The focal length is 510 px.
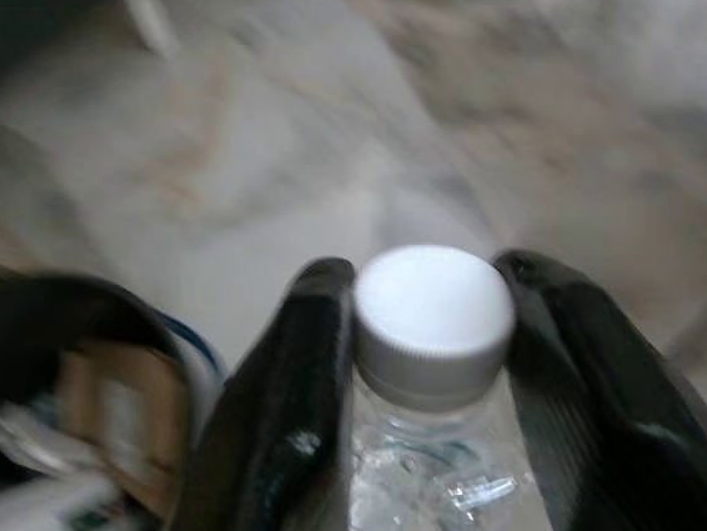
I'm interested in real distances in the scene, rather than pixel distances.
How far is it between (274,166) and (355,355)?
78.8 centimetres

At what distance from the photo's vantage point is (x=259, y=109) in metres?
0.854

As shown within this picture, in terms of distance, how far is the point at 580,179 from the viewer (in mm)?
870

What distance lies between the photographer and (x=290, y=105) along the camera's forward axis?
2.812 ft

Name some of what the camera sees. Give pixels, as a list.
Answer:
- clear bottle [420,491]

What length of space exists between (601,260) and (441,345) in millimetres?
870

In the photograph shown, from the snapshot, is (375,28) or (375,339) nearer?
(375,339)

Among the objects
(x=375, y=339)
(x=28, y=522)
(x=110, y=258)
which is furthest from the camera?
(x=110, y=258)

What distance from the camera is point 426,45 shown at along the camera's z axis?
0.898 m

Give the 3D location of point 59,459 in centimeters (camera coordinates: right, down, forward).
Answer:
(-31.6, 20.8, 54.4)

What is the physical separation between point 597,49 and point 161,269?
883 millimetres

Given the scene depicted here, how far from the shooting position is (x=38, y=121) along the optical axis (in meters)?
0.844

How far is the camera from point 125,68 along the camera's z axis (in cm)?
86.4

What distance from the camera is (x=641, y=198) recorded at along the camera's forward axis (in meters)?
0.875

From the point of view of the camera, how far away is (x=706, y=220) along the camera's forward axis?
880 millimetres

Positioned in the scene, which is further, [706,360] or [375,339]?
[706,360]

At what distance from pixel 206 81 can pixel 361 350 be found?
0.883 metres

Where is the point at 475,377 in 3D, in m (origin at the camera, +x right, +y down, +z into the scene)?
(0.019, 0.018, 0.080)
